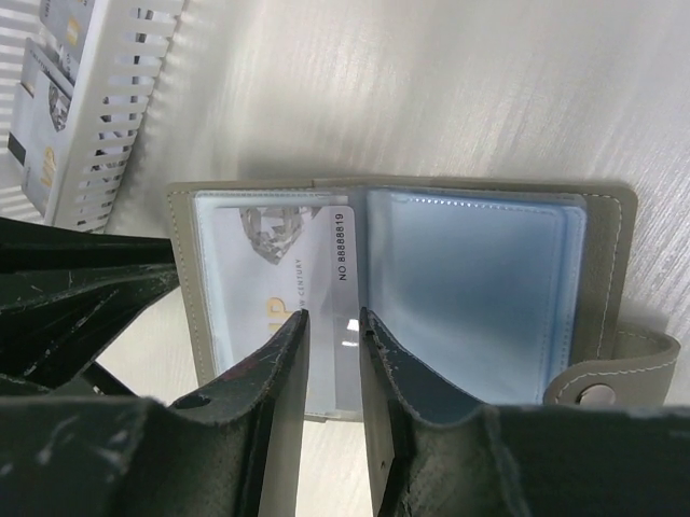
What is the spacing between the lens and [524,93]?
4.78 inches

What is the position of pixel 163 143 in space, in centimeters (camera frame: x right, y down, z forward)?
(-8.8, -5.8, 20.4)

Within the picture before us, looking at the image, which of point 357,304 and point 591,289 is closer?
point 591,289

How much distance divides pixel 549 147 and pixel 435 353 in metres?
0.076

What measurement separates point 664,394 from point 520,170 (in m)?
0.073

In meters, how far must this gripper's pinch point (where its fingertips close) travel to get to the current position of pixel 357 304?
0.011

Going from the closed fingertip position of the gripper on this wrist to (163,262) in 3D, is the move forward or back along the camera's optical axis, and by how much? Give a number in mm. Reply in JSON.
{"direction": "forward", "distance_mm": 58}

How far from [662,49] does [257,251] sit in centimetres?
13.3

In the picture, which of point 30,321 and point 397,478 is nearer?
point 397,478

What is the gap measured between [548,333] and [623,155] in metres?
0.055

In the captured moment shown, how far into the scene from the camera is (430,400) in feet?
0.244

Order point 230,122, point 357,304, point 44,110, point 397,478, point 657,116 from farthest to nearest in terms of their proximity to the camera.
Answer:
point 44,110, point 230,122, point 357,304, point 657,116, point 397,478

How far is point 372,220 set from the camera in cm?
14.8

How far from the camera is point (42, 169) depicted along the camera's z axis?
0.247 meters

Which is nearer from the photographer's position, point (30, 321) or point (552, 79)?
point (552, 79)

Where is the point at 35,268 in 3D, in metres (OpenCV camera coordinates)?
(-0.128, 0.003, 0.172)

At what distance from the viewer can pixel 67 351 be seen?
7.38 inches

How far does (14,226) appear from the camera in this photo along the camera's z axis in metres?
0.168

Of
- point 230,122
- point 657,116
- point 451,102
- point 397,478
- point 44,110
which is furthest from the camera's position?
point 44,110

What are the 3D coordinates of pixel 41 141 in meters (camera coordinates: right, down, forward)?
(-0.173, -0.069, 0.239)

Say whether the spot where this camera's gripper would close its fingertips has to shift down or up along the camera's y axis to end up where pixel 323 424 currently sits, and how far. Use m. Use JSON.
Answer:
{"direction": "down", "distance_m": 0.057}

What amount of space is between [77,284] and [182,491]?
0.526 feet

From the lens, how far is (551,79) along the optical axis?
117mm

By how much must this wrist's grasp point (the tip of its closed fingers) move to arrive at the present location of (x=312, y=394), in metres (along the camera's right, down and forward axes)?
(-0.010, 0.034, 0.023)

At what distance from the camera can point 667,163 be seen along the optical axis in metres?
0.109

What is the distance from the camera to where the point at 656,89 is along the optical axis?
10.6 cm

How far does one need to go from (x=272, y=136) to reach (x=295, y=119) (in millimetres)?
14
